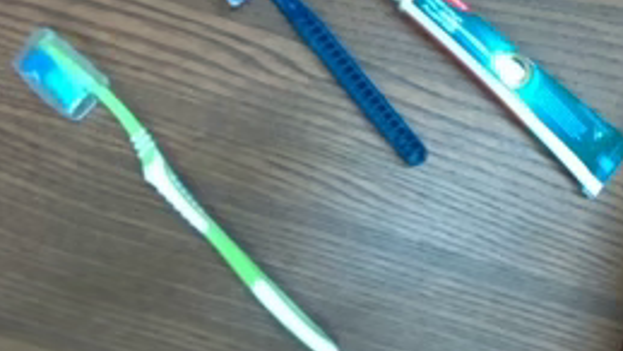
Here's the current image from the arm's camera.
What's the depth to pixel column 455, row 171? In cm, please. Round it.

36 centimetres or so.

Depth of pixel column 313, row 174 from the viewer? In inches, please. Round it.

Somewhere near 14 inches.

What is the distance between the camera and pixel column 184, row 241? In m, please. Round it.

The camera is 0.36 metres from pixel column 184, row 241.

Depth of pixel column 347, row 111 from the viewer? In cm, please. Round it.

That's 36 centimetres.

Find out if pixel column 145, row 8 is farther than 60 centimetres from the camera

no

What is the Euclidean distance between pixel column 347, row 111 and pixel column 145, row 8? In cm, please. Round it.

It comes to 10 centimetres.

